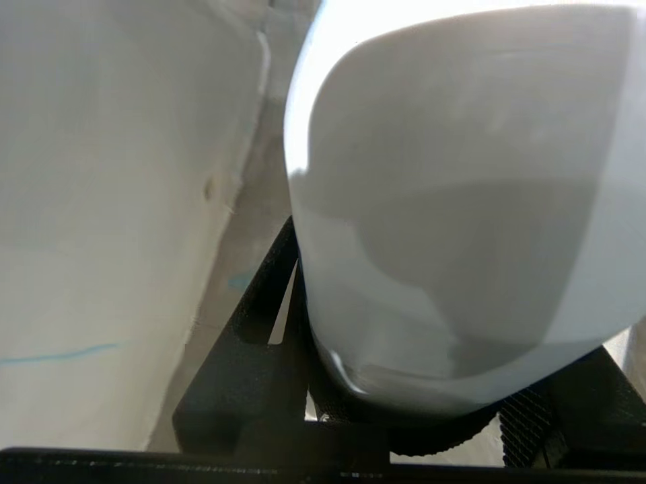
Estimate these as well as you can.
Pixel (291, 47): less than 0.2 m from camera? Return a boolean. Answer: false
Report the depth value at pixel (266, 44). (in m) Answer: 0.343
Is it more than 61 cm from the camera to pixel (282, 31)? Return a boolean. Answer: false
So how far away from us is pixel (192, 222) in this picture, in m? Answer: 0.301
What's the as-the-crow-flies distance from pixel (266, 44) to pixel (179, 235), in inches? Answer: 6.6
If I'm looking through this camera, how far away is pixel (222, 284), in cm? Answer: 33.7
